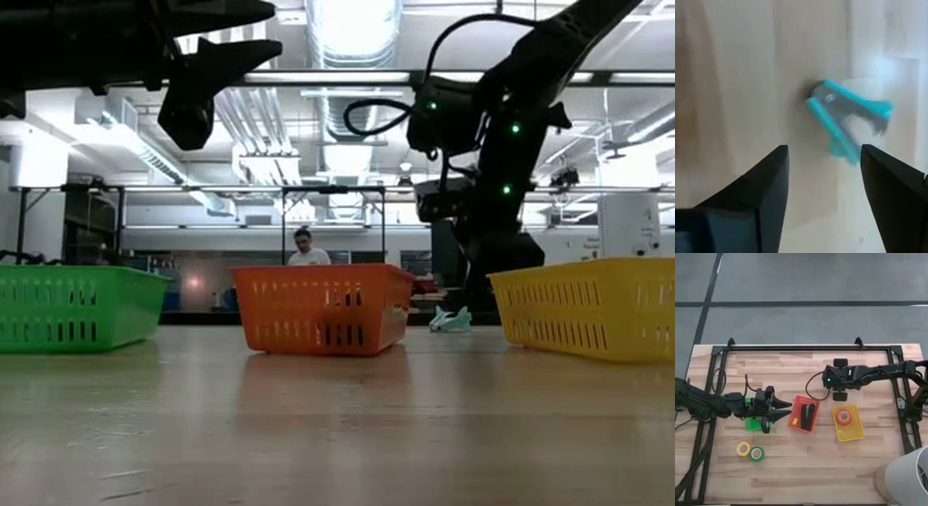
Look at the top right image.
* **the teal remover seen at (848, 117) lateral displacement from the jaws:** Right by 0.014m.
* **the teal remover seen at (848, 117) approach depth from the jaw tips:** 0.045m.
